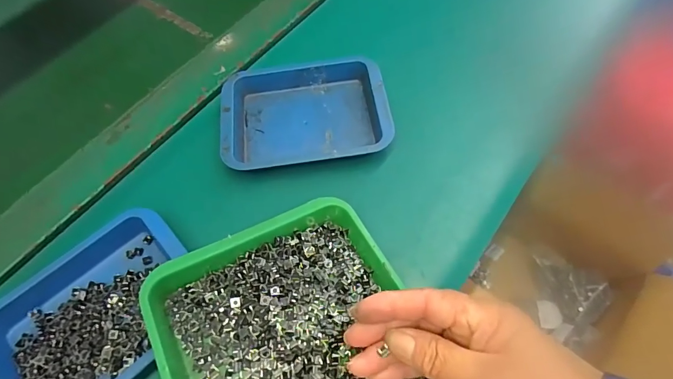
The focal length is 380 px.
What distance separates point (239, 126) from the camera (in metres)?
0.379

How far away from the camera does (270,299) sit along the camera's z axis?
27.5 cm

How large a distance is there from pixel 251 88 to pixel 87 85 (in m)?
0.195

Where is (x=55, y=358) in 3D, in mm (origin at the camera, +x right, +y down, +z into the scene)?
(-205, 123, 280)

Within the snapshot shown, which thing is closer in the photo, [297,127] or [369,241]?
[369,241]

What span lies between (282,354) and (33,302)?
21.1 cm

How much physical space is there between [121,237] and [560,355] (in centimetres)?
32.2

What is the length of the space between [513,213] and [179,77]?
0.975 m

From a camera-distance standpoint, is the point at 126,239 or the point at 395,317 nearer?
the point at 395,317

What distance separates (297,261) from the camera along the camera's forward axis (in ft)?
0.957

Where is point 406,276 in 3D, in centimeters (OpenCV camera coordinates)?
(5.6, 7.0, 30.8)

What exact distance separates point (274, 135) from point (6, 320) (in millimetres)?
259

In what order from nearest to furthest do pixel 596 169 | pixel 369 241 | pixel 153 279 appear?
pixel 153 279 < pixel 369 241 < pixel 596 169

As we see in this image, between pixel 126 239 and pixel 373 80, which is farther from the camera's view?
pixel 373 80

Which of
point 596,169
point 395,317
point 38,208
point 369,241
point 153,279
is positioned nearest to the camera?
point 395,317

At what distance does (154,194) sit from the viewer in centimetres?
35.9

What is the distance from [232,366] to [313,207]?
0.126m

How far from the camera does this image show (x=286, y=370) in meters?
0.251

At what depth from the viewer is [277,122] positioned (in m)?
0.387

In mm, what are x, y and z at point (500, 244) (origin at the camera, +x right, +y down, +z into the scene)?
(468, 158, 1094)

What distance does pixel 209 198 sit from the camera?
1.189 feet

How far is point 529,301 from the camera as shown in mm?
975

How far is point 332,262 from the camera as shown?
299 millimetres
